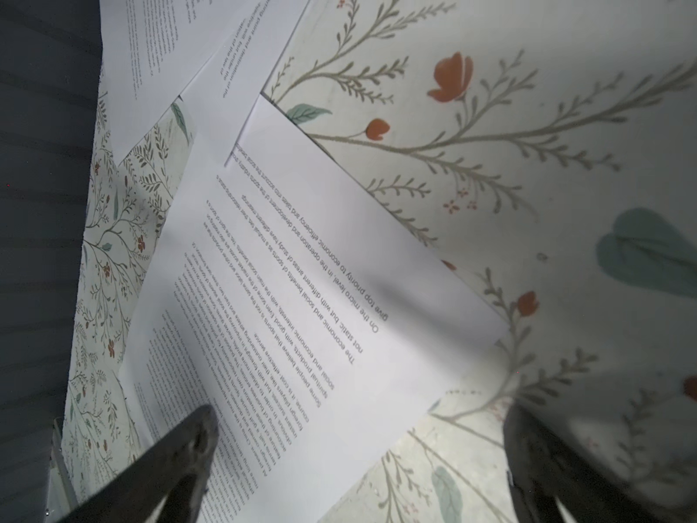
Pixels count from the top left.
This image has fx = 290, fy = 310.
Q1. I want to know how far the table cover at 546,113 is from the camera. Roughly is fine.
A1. ~9 cm

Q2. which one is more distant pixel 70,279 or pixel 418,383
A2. Pixel 70,279

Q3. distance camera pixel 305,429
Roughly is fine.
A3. ~15 cm

